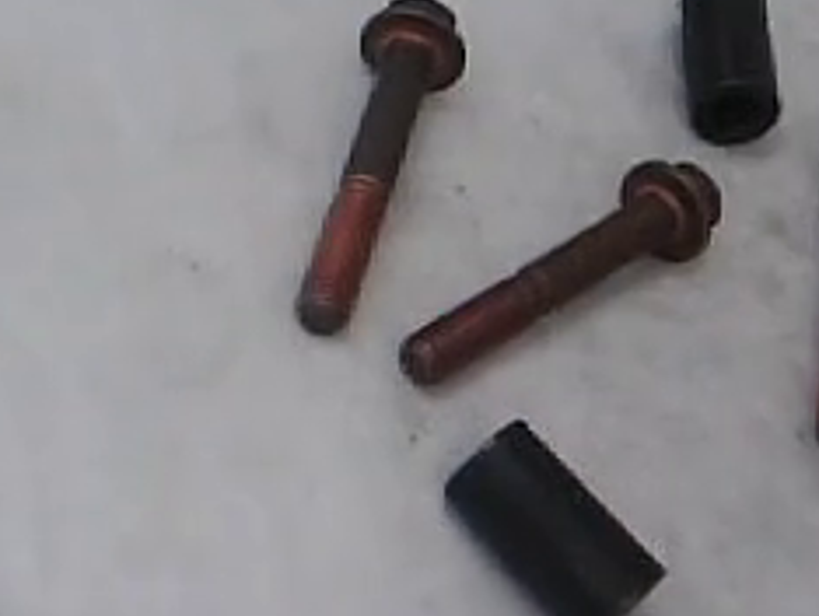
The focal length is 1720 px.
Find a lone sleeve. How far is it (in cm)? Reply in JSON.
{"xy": [554, 526], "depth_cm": 26.2}
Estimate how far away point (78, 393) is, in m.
0.26
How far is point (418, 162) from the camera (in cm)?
31.5
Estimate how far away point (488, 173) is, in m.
0.32
